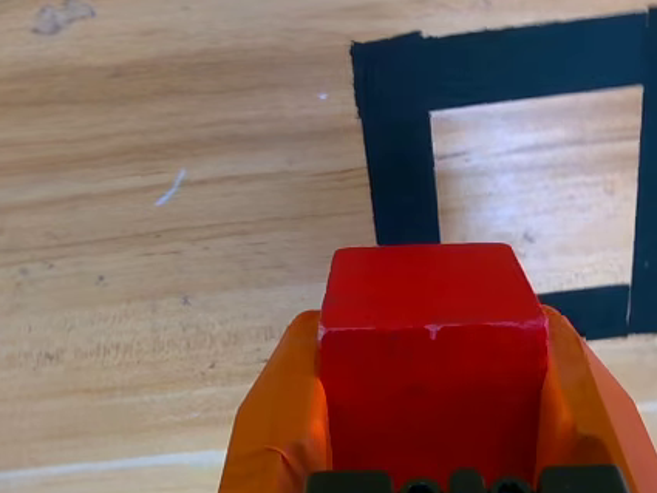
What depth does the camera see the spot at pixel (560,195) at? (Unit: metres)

Approximately 0.183 metres.

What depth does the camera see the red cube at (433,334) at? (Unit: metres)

Approximately 0.103 metres.

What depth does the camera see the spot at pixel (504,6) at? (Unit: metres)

Approximately 0.167 metres.

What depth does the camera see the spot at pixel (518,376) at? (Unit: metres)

Approximately 0.105 metres.

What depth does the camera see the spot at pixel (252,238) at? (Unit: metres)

Approximately 0.193 metres.

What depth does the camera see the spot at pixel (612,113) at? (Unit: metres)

Approximately 0.174 metres.

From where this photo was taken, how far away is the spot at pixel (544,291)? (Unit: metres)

0.193 metres from the camera.

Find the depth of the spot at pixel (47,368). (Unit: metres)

I'd estimate 0.212 metres.

